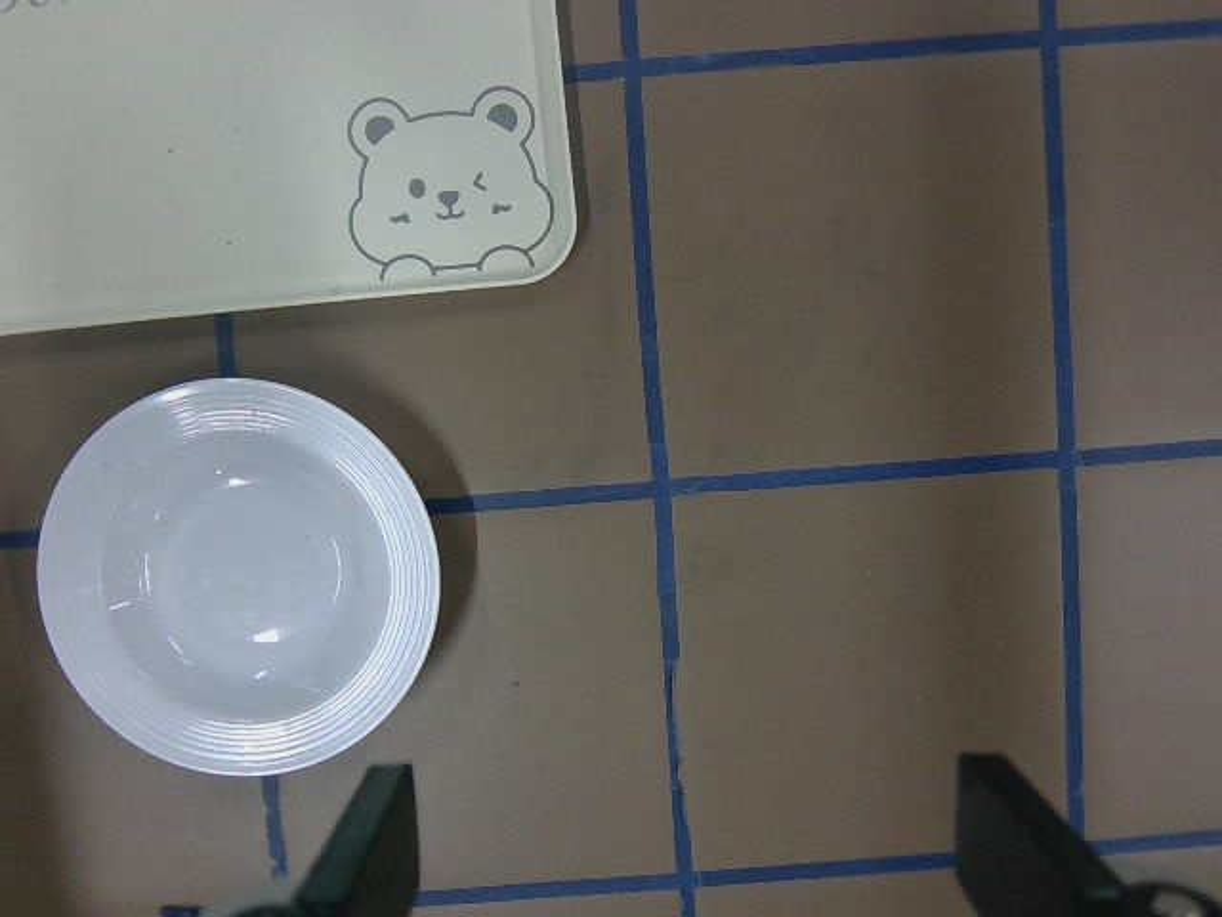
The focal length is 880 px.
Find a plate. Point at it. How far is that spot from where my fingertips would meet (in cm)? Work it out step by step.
Where the fingertips would meet: at (682, 784), depth ≈ 16.0 cm
Plate: at (241, 600), depth ≈ 51.6 cm
Ahead = object depth − fingertip depth = 51.6 − 16.0 = 35.6 cm
Right of the fingertips ≈ -23.4 cm
Down from the fingertips ≈ 2.7 cm
Distance = √(ahead² + right² + down²) = √(35.6² + (-23.4)² + 2.7²) = 42.7 cm
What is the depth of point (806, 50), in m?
0.499
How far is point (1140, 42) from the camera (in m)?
0.500
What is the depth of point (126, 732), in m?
0.496
